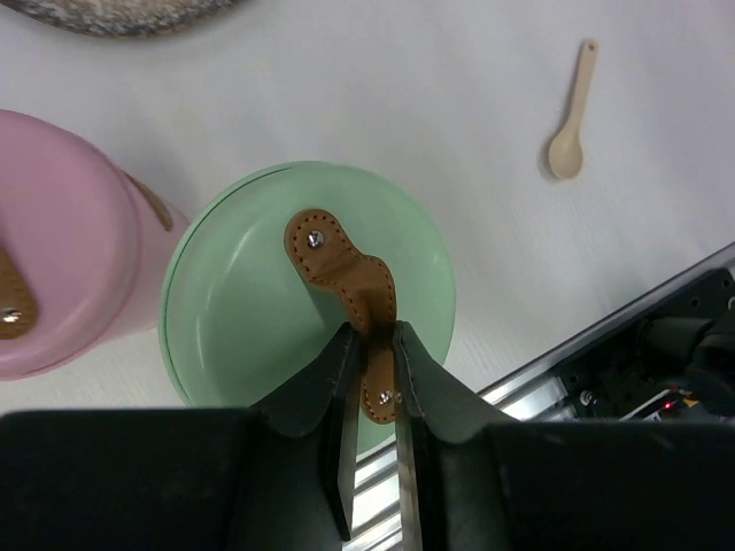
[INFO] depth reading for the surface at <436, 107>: 37.0 cm
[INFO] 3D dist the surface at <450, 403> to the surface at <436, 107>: 33.5 cm
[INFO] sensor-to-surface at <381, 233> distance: 16.0 cm
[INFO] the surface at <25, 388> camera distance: 31.5 cm
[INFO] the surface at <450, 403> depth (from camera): 8.0 cm
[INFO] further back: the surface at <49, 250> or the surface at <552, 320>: the surface at <552, 320>
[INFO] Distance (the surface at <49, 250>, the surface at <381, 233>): 12.6 cm
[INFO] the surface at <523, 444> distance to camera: 3.3 cm
